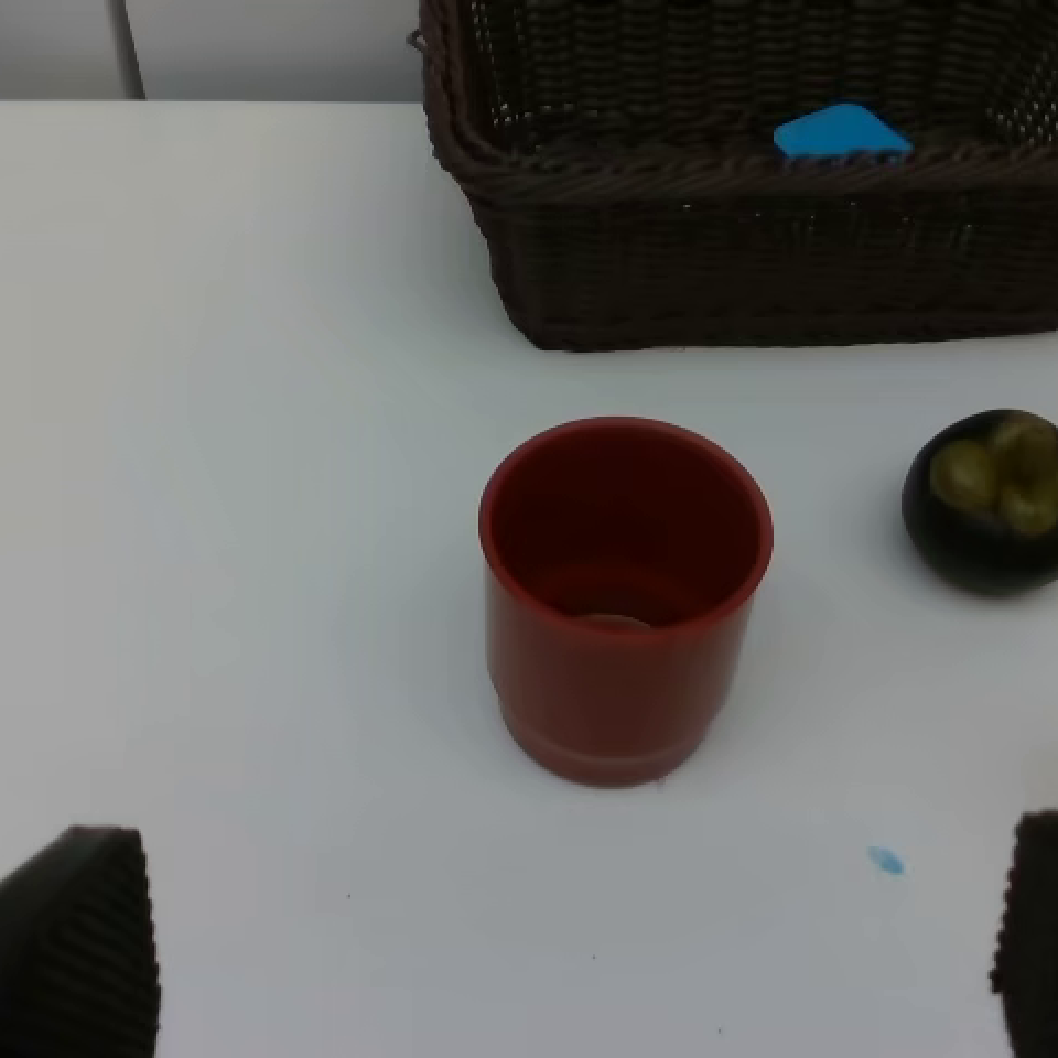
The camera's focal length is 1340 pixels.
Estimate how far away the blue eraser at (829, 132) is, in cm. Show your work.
Actual size ≈ 5.8 cm
Edges: (774, 132), (902, 132)
Apparent size = 902 − 774 = 128 px
Depth = focal length × actual size ÷ apparent size = 1340 × 5.8 ÷ 128 = 60.7 cm
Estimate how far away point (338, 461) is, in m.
0.522
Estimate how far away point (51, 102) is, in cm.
67.3
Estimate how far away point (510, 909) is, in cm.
40.5
